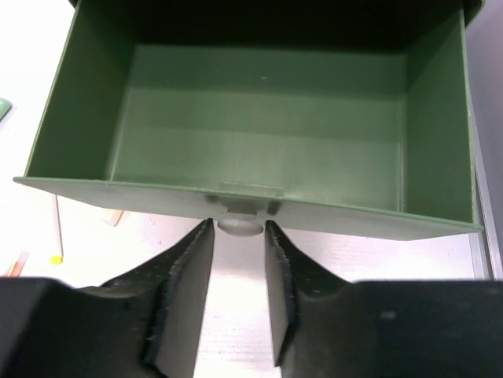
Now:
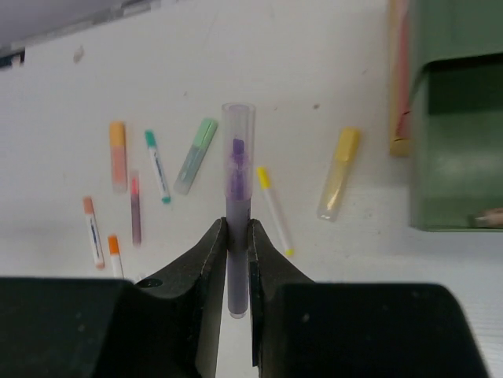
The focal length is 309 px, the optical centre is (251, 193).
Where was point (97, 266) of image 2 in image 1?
out of view
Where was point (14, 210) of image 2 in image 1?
out of view
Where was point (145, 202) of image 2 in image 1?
out of view
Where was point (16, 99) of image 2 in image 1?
out of view
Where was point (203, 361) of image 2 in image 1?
on the gripper
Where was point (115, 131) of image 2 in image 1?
out of view
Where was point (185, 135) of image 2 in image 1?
out of view
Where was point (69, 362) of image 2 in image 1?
on the gripper
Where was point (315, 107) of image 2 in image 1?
hidden
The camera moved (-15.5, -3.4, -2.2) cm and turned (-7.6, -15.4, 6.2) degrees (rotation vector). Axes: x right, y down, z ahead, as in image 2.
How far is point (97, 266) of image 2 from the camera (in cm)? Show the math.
In image 1: out of view, so can't triangulate
Depth ≈ 49.2 cm
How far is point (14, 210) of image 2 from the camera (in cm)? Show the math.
In image 1: out of view, so can't triangulate
Depth ≈ 58.3 cm
